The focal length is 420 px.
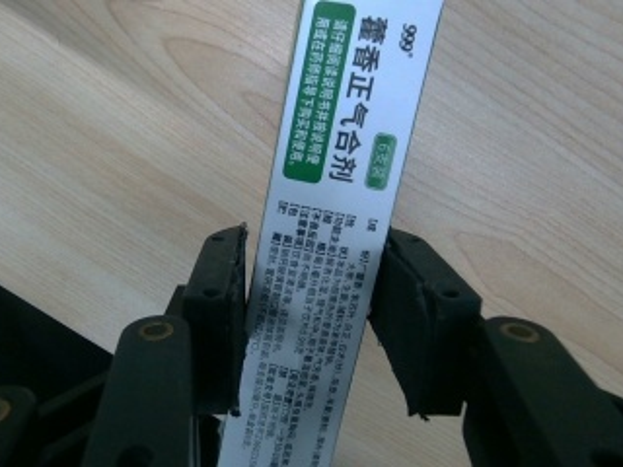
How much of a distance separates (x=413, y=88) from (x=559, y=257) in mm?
148

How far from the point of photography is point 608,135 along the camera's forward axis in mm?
186

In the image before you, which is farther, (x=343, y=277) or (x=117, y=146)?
(x=117, y=146)

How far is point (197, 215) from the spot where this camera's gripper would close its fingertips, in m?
0.087

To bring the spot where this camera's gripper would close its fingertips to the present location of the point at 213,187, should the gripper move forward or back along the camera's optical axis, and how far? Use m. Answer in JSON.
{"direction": "forward", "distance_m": 0.069}

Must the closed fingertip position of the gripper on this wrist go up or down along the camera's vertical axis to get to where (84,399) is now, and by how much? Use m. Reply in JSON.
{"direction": "down", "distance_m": 0.019}

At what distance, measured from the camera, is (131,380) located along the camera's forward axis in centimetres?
5.6

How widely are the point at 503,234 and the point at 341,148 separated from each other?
0.127 metres

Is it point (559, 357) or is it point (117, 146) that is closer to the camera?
point (559, 357)

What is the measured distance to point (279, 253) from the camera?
0.277ft

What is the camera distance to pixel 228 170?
0.592 ft

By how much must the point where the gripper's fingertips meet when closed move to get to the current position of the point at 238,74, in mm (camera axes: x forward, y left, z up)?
(61, 29, 73)

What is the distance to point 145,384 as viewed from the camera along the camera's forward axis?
56 mm

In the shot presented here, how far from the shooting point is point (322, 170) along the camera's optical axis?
0.300ft

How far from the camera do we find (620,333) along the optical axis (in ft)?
0.656

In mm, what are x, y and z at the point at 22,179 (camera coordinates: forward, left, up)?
(176, 128, 24)

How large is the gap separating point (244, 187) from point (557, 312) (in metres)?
0.149

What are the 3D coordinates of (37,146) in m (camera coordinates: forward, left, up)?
(0.174, 0.119, 0.038)

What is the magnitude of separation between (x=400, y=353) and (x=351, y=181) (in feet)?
0.120

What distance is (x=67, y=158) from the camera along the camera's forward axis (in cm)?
17.6

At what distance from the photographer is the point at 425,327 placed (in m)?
0.075

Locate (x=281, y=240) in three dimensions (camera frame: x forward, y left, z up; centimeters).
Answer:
(8.7, 0.6, -0.1)

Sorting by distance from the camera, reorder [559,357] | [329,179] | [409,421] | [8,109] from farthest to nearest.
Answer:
[409,421], [8,109], [329,179], [559,357]

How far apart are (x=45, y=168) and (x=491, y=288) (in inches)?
8.03

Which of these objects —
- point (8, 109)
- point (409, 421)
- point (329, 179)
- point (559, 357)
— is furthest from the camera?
point (409, 421)

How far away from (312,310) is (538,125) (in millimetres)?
141

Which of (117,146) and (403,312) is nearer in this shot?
(403,312)
